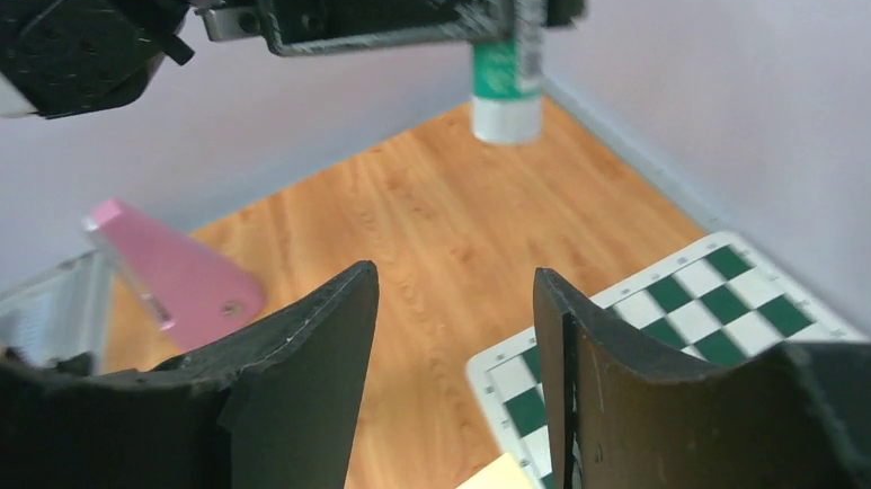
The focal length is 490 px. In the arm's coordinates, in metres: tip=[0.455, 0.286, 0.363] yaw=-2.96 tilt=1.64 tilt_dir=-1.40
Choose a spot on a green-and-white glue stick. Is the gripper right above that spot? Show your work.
Green-and-white glue stick: pixel (506, 99)
Where the gripper would land: below the image
Offset right in the image: about 0.023 m
Offset up in the image: about 0.017 m
Image right, in the arm's axes = (cos(yaw), sin(yaw)) = (cos(-2.96), sin(-2.96)) = (-0.984, -0.181)
Image up, in the arm's axes = (-sin(yaw), cos(yaw)) = (0.181, -0.984)
Move = offset right * image right + offset up * image up = 0.023 * (-0.984, -0.181) + 0.017 * (0.181, -0.984) = (-0.020, -0.021) m
New position = tip + move = (0.455, 0.286) + (-0.020, -0.021) = (0.435, 0.265) m
Length of the move = sqrt((-0.020)^2 + (-0.021)^2) = 0.029 m
Lined up (within 0.02 m)? 0.029 >= 0.02, so no
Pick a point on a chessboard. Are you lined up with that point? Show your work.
Chessboard: pixel (711, 300)
Where the gripper would land: below the image
Offset right in the image: about 0.192 m
Offset up in the image: about 0.187 m
Image right, in the arm's axes = (cos(yaw), sin(yaw)) = (cos(-2.96), sin(-2.96)) = (-0.984, -0.181)
Image up, in the arm's axes = (-sin(yaw), cos(yaw)) = (0.181, -0.984)
Move = offset right * image right + offset up * image up = 0.192 * (-0.984, -0.181) + 0.187 * (0.181, -0.984) = (-0.155, -0.219) m
New position = tip + move = (0.455, 0.286) + (-0.155, -0.219) = (0.300, 0.067) m
Length of the move = sqrt((-0.155)^2 + (-0.219)^2) = 0.268 m
Lined up (within 0.02 m)? 0.268 >= 0.02, so no
